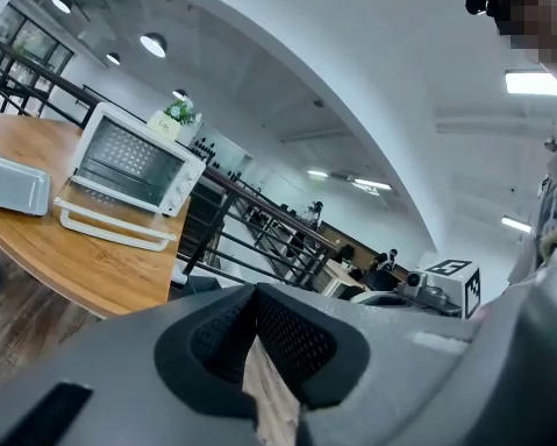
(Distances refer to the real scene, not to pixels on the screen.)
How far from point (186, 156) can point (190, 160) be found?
1.9 cm

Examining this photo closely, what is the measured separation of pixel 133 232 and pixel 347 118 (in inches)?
78.20

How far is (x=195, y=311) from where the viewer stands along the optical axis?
6.8 centimetres

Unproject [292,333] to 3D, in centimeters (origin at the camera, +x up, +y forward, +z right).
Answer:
(-5.0, 7.5, 0.7)

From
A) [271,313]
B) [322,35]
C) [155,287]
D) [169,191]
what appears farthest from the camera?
[322,35]

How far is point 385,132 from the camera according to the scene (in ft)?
5.674

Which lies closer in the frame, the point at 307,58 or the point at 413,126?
the point at 307,58

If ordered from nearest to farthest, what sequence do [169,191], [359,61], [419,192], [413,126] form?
1. [169,191]
2. [359,61]
3. [413,126]
4. [419,192]

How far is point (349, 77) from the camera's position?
1.306 metres

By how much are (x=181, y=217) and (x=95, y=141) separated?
51.0cm

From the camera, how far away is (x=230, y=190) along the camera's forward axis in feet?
4.355

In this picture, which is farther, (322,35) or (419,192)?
(419,192)

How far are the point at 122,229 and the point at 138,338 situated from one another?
0.490m

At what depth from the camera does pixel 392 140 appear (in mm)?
1818

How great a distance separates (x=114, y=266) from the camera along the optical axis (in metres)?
0.288

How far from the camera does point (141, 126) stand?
0.385m

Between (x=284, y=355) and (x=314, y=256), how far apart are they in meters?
2.085

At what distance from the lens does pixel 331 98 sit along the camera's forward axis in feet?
4.615

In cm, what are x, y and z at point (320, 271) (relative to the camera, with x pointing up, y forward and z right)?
(-59.9, 214.4, 51.0)

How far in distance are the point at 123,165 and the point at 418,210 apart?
3728 millimetres

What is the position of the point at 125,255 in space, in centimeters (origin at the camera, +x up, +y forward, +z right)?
(-9.3, 33.3, -36.3)

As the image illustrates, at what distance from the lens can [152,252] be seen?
0.420 metres

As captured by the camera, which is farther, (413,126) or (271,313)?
(413,126)
